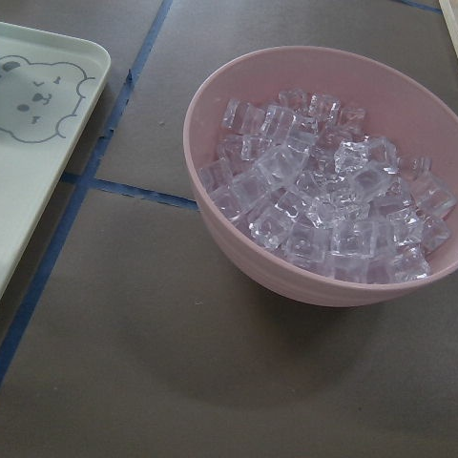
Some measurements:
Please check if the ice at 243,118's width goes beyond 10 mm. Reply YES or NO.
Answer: YES
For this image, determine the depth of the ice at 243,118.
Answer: 32.6 cm
